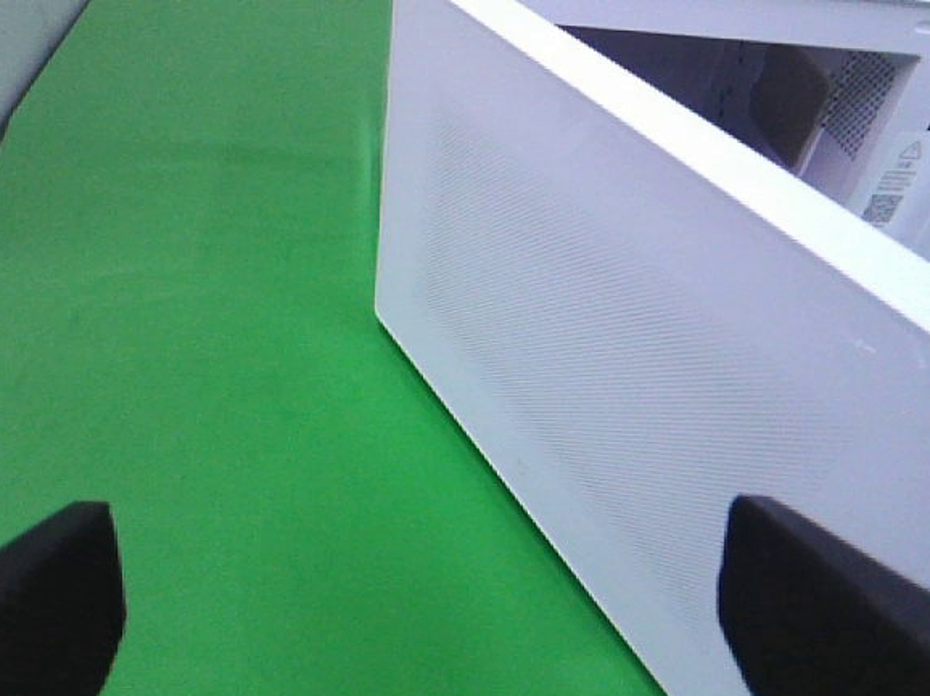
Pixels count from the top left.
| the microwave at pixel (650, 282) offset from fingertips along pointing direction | 6.9 inches. |
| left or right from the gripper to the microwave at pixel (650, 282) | Right. |
